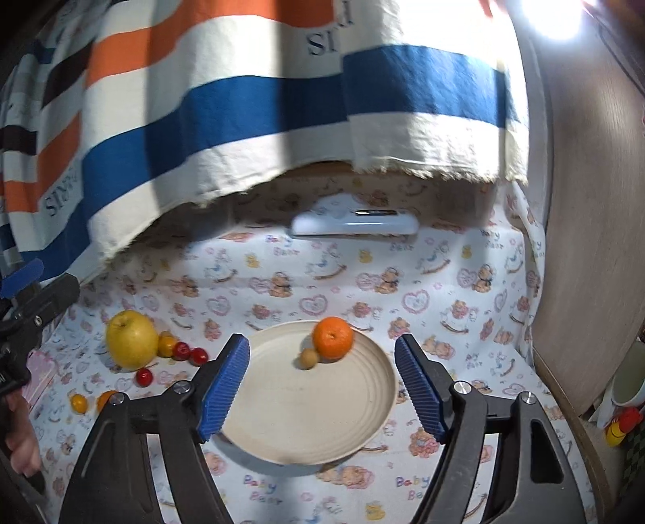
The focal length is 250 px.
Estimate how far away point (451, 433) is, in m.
0.054
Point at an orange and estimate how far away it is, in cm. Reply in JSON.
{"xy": [332, 337], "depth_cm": 27.3}
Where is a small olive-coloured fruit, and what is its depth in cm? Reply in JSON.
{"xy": [310, 355], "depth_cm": 27.0}
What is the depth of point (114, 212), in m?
0.172
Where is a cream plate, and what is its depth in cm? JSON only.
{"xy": [287, 415], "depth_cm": 21.7}
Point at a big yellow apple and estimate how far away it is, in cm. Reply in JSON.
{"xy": [131, 335], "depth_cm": 24.4}
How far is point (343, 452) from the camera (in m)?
0.163
